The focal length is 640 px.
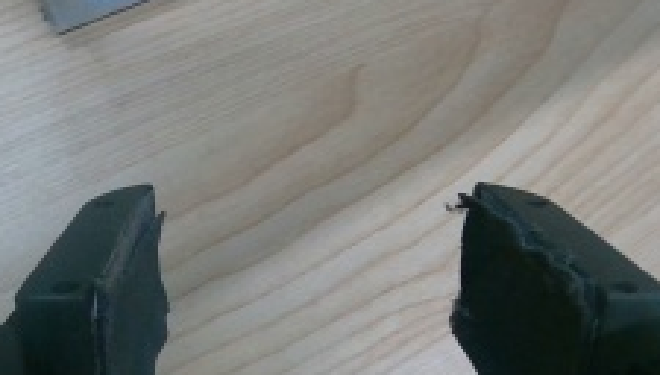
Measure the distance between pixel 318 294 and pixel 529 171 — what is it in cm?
8.2

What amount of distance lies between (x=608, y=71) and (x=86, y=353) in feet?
0.694

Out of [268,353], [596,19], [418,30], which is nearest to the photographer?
[268,353]

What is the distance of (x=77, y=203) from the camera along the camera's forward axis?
0.167 metres

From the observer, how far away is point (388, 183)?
0.640 feet

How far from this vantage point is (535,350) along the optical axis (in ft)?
0.293

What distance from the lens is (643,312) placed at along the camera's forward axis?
79 mm

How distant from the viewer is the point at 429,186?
19.9cm

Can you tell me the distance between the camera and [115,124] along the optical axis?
178mm

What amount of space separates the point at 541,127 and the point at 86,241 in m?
0.168

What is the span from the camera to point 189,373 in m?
0.160

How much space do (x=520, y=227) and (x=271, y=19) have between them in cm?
13.0

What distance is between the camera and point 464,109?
0.212 meters

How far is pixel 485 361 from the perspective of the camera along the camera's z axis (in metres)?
0.103

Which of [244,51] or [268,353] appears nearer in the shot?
[268,353]

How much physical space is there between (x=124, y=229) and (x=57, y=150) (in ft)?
0.299

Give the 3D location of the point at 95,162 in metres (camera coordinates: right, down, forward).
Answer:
(-0.065, -0.007, 0.172)

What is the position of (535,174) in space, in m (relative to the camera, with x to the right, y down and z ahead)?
(0.065, -0.004, 0.211)

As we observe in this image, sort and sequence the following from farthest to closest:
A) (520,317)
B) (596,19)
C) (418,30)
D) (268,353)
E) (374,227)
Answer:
1. (596,19)
2. (418,30)
3. (374,227)
4. (268,353)
5. (520,317)

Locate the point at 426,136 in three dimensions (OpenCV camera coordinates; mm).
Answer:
(30, -15, 205)

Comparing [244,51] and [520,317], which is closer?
[520,317]

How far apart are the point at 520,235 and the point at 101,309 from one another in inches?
2.35

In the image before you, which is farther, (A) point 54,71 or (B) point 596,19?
(B) point 596,19
